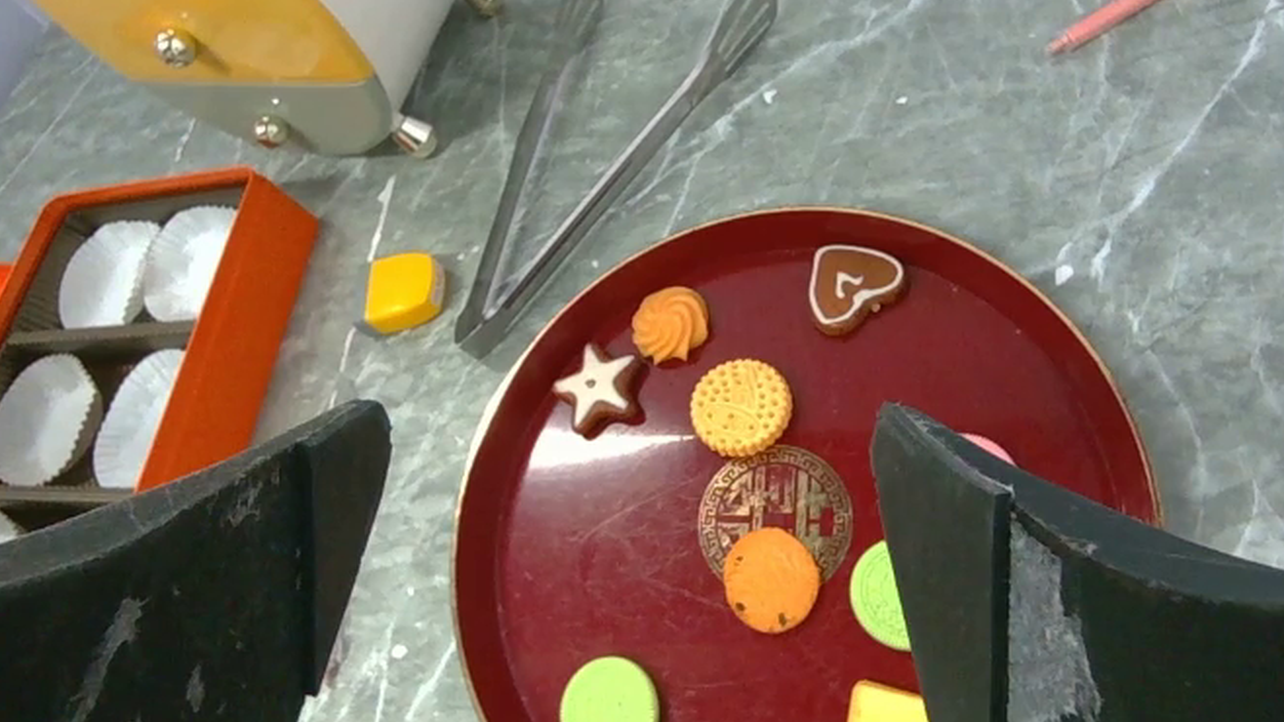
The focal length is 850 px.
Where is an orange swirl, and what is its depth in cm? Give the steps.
Position in the image: (672, 319)
Edges: (633, 325), (707, 325)
Span in the image = 707 - 633 = 74 px
Physical span ~ 3.8 cm
Depth = focal length * physical span / span in the image = 850 * 3.8 / 74 = 43.6 cm
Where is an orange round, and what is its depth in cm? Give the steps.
Position in the image: (769, 574)
Edges: (742, 537), (799, 623)
Span in the image = sqrt((799 - 742)**2 + (623 - 537)**2) = 103 px
Physical span ~ 4.3 cm
Depth = focal length * physical span / span in the image = 850 * 4.3 / 103 = 35.5 cm
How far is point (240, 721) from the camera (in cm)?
9.8
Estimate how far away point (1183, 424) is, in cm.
34.4
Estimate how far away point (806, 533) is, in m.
0.372
